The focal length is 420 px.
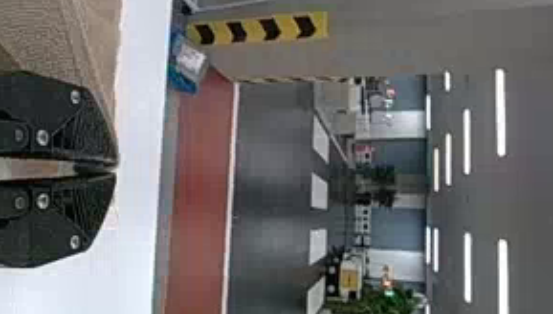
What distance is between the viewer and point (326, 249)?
8546mm

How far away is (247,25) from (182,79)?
1.507ft

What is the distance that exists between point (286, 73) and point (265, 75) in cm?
14.9

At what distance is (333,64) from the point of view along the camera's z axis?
2.615 m

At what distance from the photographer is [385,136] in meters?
13.357

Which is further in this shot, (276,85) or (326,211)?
(326,211)

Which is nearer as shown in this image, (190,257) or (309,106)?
(190,257)

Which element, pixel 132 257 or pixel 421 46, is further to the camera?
pixel 421 46

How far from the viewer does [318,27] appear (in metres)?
2.168

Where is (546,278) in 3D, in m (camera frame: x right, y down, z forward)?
(2.691, 1.217, 4.235)

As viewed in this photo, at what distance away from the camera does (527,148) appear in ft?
16.234

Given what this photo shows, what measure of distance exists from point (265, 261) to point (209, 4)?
8.421 feet

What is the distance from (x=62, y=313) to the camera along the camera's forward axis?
369 millimetres

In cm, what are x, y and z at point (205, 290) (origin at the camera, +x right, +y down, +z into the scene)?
(-46.0, 86.0, 264.3)

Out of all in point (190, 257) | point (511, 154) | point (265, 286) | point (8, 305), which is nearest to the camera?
point (8, 305)

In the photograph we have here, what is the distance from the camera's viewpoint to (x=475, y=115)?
753.8cm

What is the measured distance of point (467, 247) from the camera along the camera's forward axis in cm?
775.7

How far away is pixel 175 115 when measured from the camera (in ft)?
7.281

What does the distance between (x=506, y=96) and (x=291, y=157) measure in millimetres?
3113

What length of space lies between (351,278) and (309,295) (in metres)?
1.901

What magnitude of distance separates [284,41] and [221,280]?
66.08 inches

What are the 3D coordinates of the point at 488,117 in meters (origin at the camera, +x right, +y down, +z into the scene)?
(3.396, -0.626, 6.833)

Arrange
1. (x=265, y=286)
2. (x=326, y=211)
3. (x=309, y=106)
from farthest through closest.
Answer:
(x=326, y=211) → (x=309, y=106) → (x=265, y=286)
